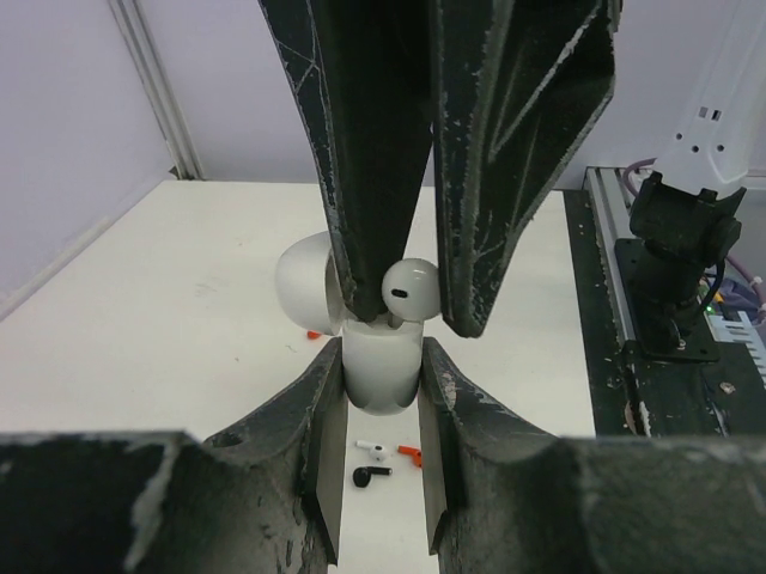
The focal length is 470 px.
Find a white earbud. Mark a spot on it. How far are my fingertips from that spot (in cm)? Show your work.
Where the fingertips would meet: at (382, 346), depth ≈ 14.9 cm
White earbud: at (411, 281), depth ≈ 11.1 cm
Ahead = object depth - fingertip depth = 11.1 - 14.9 = -3.8 cm
Right of the fingertips ≈ 0.7 cm
Down from the fingertips ≈ -2.0 cm
Straight-line distance = √(ahead² + right² + down²) = √((-3.8)² + 0.7² + (-2.0)²) = 4.4 cm
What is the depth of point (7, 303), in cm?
59.2
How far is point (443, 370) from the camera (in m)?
0.113
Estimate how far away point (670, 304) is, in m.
0.487
